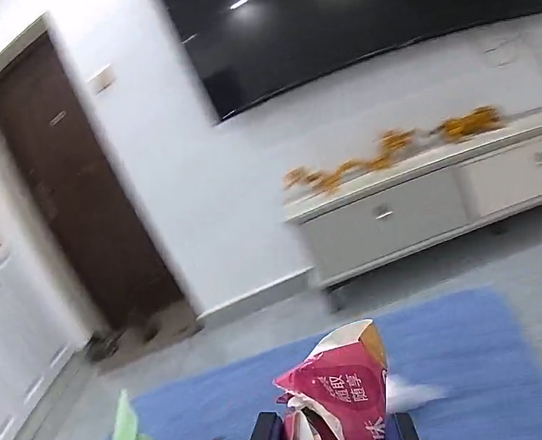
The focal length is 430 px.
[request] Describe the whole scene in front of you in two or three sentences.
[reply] The view is tilted and a little blurry, showing a room with white walls, a grey floor and a blue mat. A pink packet with white writing is at my gripper, and a white scrap lies on the mat behind it. At the back are a brown door with shoes by it, a large dark screen on the wall, and a pale low cabinet with orange-yellow decorations on top.
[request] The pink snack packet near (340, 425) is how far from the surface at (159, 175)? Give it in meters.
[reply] 1.81 m
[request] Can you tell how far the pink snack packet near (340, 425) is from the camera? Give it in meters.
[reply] 0.10 m
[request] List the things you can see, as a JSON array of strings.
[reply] ["pink packet", "black gripper fingers", "blue mat", "white crumpled scrap", "light green item", "low cabinet with drawers", "orange-yellow decorations", "large dark screen", "brown door", "shoes", "wall switch plate"]
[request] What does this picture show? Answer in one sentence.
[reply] A tilted view of a room shows a pink packet at my gripper above a blue mat, with a low cabinet, a large dark screen and a brown door behind it.
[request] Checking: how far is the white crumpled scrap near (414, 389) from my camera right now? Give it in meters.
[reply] 0.34 m
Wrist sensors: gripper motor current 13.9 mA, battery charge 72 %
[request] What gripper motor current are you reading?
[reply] 13.9 mA
